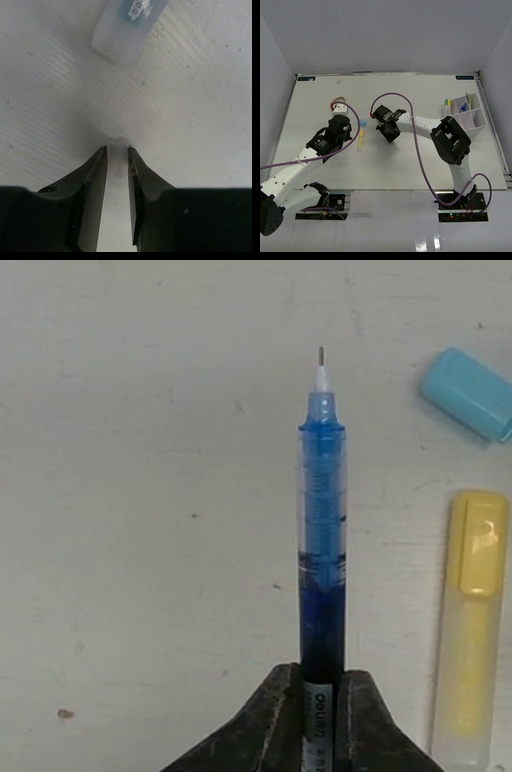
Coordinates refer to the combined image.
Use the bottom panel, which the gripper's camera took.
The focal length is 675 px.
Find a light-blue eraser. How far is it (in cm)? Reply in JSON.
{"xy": [471, 392], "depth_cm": 27.8}
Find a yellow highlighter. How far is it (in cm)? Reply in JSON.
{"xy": [470, 629], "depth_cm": 27.3}
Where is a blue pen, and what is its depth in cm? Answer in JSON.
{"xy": [320, 534], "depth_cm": 13.0}
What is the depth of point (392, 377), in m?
0.30
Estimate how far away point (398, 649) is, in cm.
28.7
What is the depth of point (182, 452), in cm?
29.5
